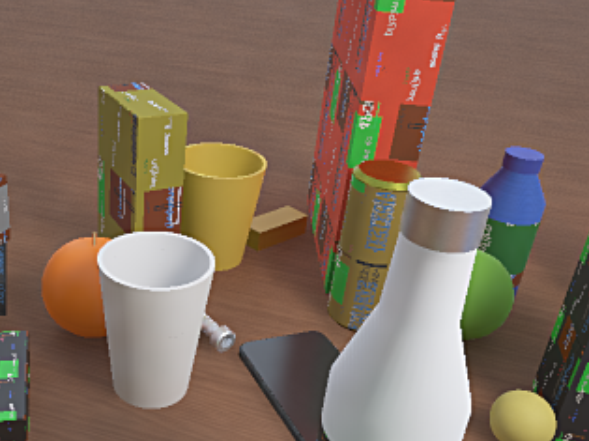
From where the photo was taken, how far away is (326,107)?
739 millimetres

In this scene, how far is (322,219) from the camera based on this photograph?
0.699 meters

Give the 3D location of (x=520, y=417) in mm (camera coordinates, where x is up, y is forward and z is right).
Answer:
(-126, 482, 142)

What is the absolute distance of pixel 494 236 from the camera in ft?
2.118

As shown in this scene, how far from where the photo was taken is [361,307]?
1.918ft

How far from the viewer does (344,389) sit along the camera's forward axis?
30.6cm

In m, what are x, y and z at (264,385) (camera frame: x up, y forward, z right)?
(-0.118, 0.510, -0.022)

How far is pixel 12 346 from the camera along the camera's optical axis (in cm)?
47.0

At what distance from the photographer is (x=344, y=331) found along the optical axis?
598 millimetres

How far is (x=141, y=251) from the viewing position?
0.490 metres

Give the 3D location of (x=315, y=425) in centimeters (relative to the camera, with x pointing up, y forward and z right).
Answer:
(-13.6, 48.0, 1.3)

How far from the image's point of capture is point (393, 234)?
0.557 metres
